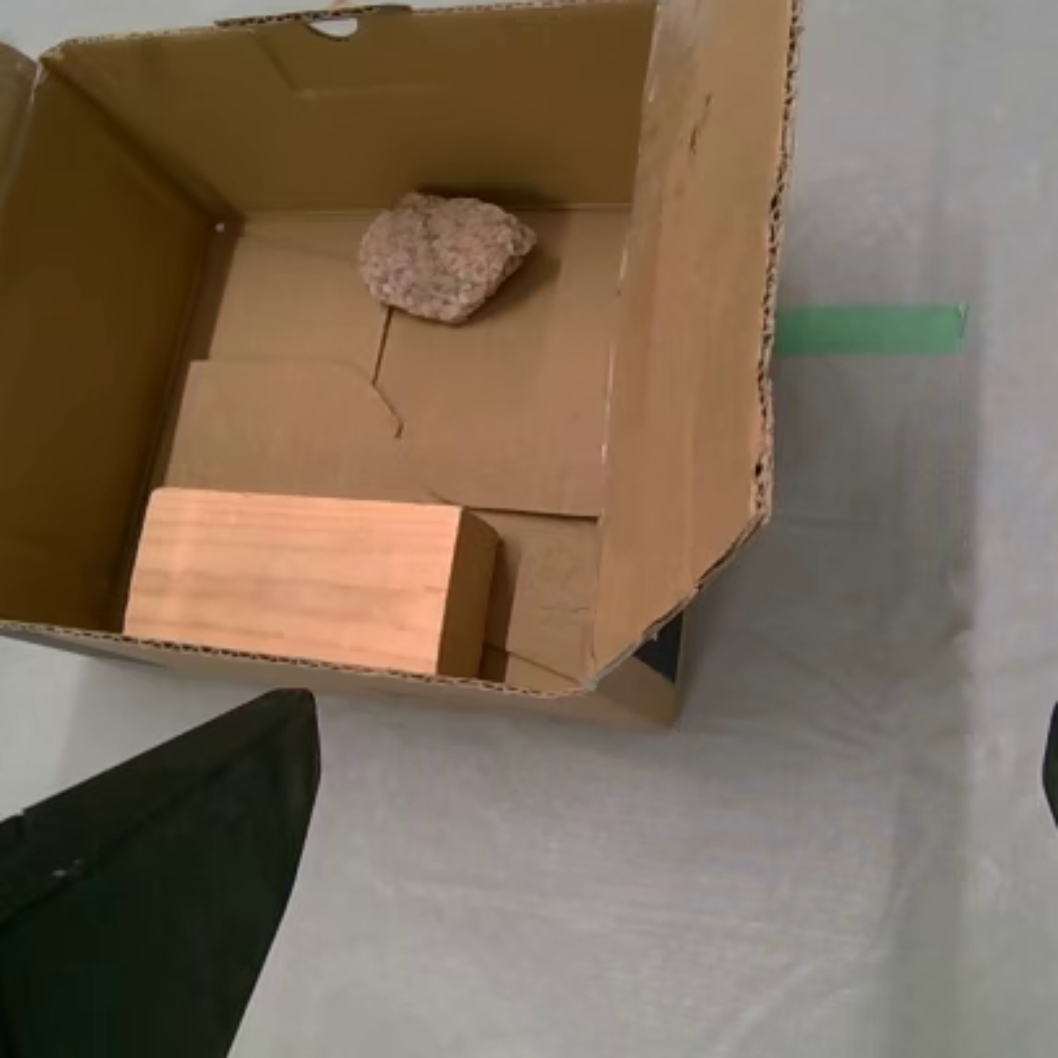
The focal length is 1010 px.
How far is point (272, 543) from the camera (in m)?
0.345
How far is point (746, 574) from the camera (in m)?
0.345
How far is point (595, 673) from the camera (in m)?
0.230
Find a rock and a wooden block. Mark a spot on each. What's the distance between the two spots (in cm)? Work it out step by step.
Rock: pixel (444, 259), depth ≈ 38.1 cm
Wooden block: pixel (306, 582), depth ≈ 33.7 cm
Difference in the image plane ≈ 12.7 cm
Depth difference = 38.1 - 33.7 = 4.4 cm
Total distance = sqrt(difference in the image plane^2 + depth difference^2) = sqrt(12.7^2 + 4.4^2) = 13.4 cm
